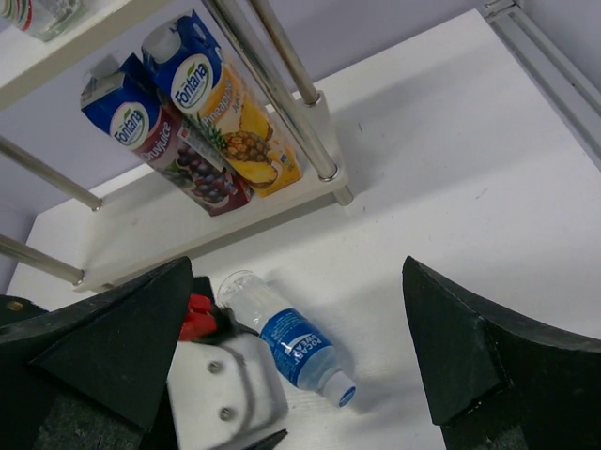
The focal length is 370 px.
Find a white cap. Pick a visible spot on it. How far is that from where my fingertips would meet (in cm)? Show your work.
Where the fingertips would meet: at (294, 268), depth ≈ 14.9 cm
White cap: at (339, 388), depth ≈ 36.8 cm
Forward = object depth − fingertip depth = 36.8 − 14.9 = 21.9 cm
Right of the fingertips ≈ 3.7 cm
Down from the fingertips ≈ 14.8 cm
Distance = √(forward² + right² + down²) = √(21.9² + 3.7² + 14.8²) = 26.7 cm
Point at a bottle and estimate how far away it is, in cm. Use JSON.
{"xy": [303, 353], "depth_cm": 38.3}
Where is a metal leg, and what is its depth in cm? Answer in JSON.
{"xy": [13, 248], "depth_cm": 52.6}
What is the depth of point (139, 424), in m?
0.11
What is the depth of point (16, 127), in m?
0.73
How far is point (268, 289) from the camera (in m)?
0.48
